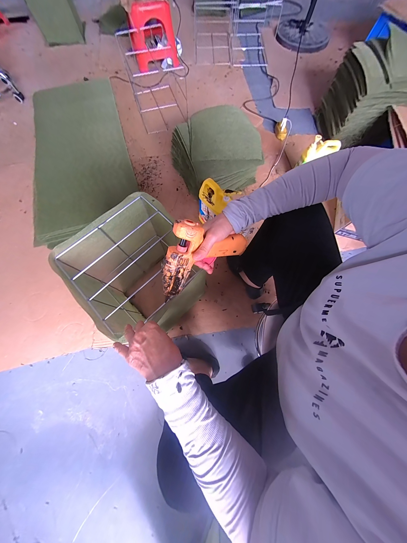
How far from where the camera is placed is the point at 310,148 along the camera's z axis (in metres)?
0.822

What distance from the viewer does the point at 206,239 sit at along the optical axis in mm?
326

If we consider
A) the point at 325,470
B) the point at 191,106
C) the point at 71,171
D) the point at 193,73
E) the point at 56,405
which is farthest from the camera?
the point at 193,73

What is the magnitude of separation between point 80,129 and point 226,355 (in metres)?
1.505

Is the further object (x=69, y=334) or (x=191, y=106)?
(x=191, y=106)

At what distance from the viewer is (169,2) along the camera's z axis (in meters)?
1.045

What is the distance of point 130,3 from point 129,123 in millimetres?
619

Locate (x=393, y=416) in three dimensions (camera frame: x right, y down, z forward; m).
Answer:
(0.175, 0.134, 0.165)

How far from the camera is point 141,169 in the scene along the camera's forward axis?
1033mm

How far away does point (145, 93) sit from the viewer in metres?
1.205

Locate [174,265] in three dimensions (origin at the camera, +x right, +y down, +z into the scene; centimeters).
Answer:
(-5.3, -1.2, 33.3)

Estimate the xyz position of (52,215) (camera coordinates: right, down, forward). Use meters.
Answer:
(-0.723, -0.266, 0.858)

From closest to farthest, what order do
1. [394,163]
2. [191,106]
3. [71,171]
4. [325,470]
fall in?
[325,470] < [394,163] < [71,171] < [191,106]

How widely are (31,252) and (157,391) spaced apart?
1017mm

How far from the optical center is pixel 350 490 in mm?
162

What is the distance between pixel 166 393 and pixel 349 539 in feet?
0.664

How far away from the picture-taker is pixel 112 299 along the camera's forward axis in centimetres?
57.9

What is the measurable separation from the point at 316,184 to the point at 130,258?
1.975 feet

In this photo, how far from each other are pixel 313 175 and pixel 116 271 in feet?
2.073

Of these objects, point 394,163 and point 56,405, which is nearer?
point 394,163

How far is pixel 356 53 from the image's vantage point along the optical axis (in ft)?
2.839

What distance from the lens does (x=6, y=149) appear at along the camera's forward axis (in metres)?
1.050

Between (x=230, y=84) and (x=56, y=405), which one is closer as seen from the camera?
(x=56, y=405)
